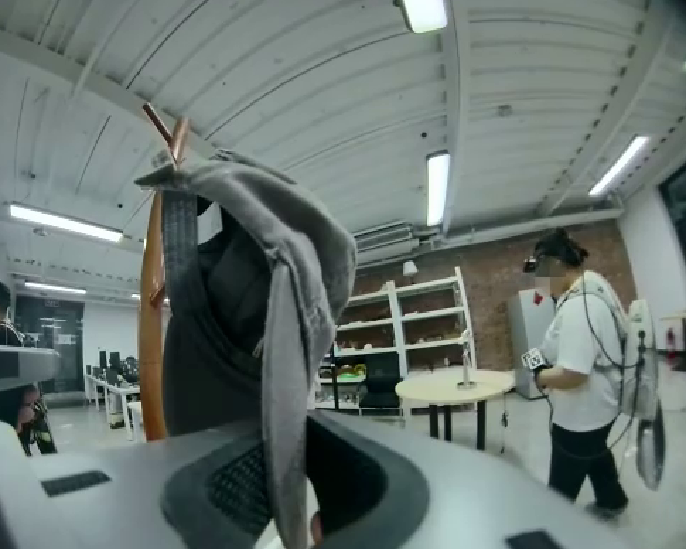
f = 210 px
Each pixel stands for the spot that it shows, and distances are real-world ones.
A straight line from the spot at (290,166) to the spot at (351,129) would be 2.1 ft long.
The vector from the spot at (374,378) to the spot at (386,266) has a length of 6.0 ft.
distance from the spot at (348,119) to the spot at (436,409) is roughly 7.8 ft
Out of the spot at (374,378) and the spot at (436,409), the one further from the camera is the spot at (374,378).
The distance from the camera to the spot at (348,119) is 5.2 ft.
The estimated depth of the spot at (290,166) from the camera is 6.3 ft.
Between the spot at (351,129) and the spot at (402,317), the one closer to the camera is the spot at (351,129).
